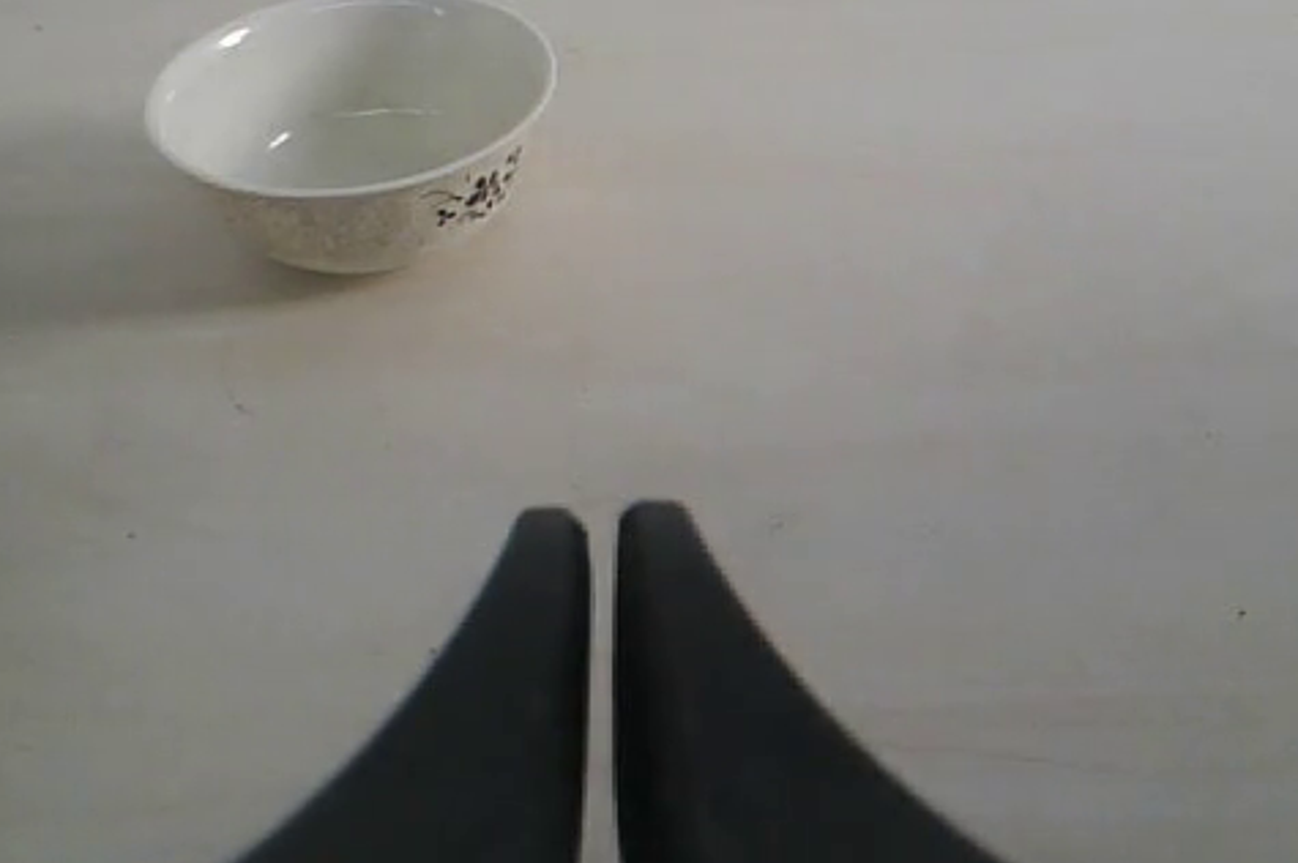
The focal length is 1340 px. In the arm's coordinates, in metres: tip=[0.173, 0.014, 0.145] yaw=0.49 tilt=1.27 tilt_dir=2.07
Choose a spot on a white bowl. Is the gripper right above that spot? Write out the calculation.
White bowl: pixel (356, 126)
Where the gripper would land: below the image
Error right in the image ~ -0.090 m
Error up in the image ~ 0.324 m
Image right, in the arm's axes = (cos(yaw), sin(yaw)) = (cos(0.49), sin(0.49)) = (0.882, 0.471)
Image up, in the arm's axes = (-sin(yaw), cos(yaw)) = (-0.471, 0.882)
Move = error right * image right + error up * image up = -0.090 * (0.882, 0.471) + 0.324 * (-0.471, 0.882) = (-0.232, 0.243) m
Goal = tip + move = (0.173, 0.014) + (-0.232, 0.243) = (-0.059, 0.257) m
Length of the move = sqrt((-0.232)**2 + 0.243**2) = 0.336 m
Lined up (within 0.02 m)? 0.336 >= 0.02, so no
